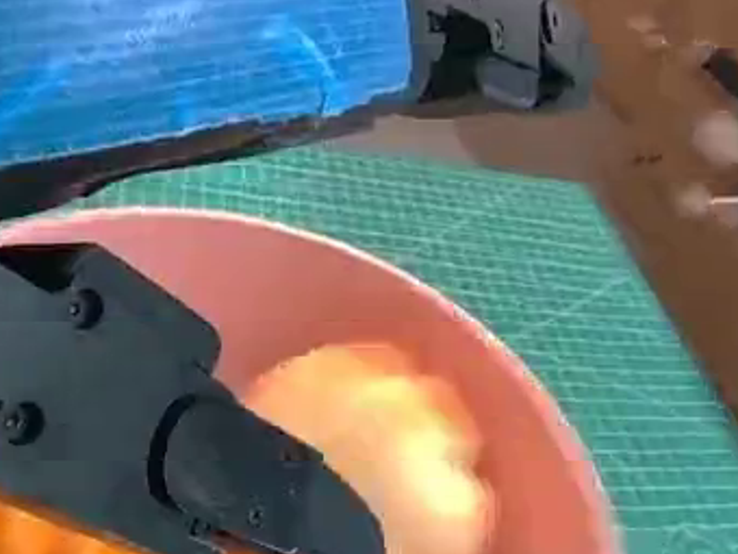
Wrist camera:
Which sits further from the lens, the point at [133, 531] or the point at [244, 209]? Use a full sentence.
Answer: Seen from the camera, of the point at [244, 209] and the point at [133, 531] the further one is the point at [244, 209].
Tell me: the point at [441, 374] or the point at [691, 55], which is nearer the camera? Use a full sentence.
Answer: Out of the point at [441, 374] and the point at [691, 55], closest to the camera is the point at [441, 374].
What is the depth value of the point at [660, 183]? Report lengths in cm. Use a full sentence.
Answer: The camera sees the point at [660, 183] at a depth of 185.0 centimetres.
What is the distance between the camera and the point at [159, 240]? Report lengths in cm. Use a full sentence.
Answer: Seen from the camera, the point at [159, 240] lies at a depth of 26.6 centimetres.
